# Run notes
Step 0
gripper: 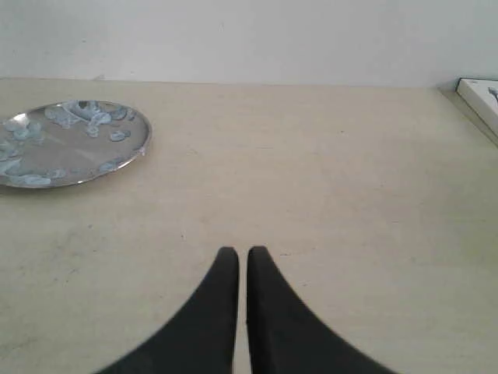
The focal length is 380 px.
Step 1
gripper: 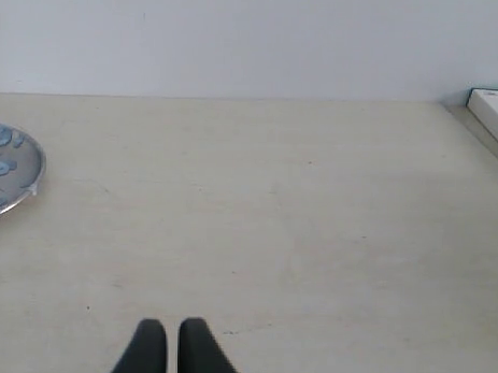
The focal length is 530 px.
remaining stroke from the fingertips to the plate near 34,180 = 0.348 m
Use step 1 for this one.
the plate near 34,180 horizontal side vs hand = left
